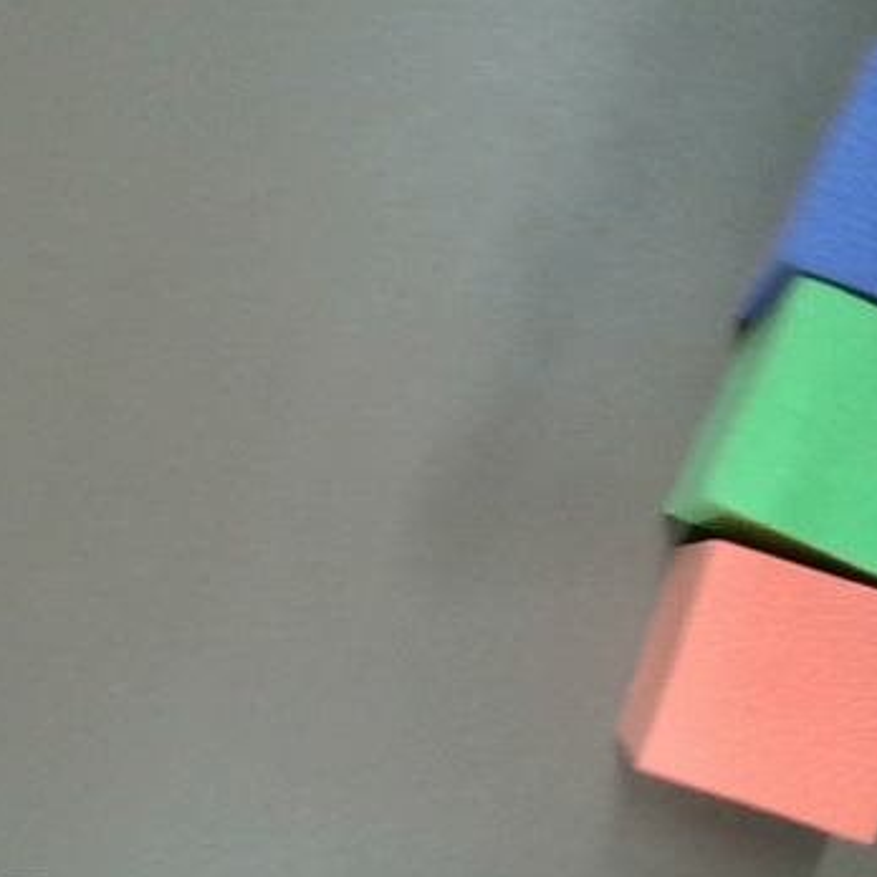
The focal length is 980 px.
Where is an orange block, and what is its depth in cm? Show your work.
Position in the image: (782, 681)
Endpoints: (744, 802), (818, 571)
Size in the image = sqrt((818 - 744)^2 + (802 - 571)^2) = 243 px
Physical size ≈ 5.8 cm
Distance = focal length * physical size / size in the image = 980 * 5.8 / 243 = 23.4 cm
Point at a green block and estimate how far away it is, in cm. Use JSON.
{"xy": [850, 435], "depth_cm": 23.4}
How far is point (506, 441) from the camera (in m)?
0.30
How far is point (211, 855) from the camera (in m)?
0.32
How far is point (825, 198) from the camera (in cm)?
23.5
